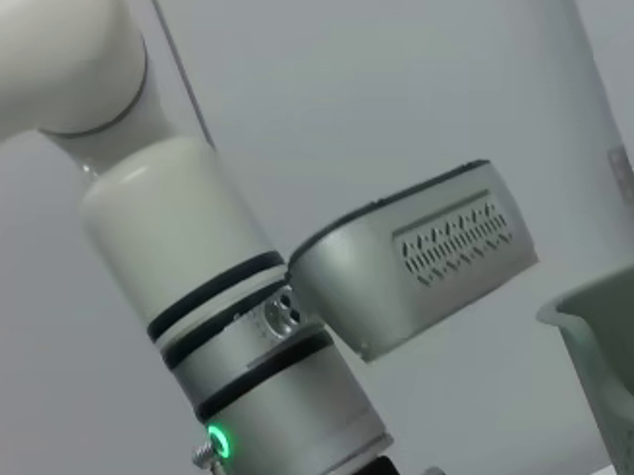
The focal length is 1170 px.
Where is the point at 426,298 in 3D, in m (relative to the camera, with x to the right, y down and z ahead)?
(0.043, 0.024, 0.458)

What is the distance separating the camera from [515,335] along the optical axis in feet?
2.96

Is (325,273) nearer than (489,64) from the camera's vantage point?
Yes

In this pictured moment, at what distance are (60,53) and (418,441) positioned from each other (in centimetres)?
51.5

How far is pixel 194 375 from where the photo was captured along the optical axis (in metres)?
0.47

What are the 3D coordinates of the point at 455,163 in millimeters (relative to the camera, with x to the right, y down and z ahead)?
(105, -57, 888)

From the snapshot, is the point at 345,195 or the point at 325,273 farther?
the point at 345,195

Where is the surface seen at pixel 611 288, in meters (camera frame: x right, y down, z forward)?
(0.148, 0.026, 0.583)

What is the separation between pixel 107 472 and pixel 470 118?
1.226 ft

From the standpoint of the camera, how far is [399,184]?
2.887 feet

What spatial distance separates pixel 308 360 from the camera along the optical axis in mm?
470

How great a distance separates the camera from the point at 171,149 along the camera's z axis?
490mm

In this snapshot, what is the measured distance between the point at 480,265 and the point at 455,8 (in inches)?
17.55

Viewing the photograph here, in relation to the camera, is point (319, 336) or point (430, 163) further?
point (430, 163)

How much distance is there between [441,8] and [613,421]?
0.46 meters

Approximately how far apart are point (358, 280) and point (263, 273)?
4.7 centimetres

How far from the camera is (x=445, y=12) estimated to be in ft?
2.89

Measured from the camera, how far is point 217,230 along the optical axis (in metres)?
0.48

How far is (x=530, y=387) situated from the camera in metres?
0.91

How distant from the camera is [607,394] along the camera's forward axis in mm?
487

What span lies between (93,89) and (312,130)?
0.40 meters
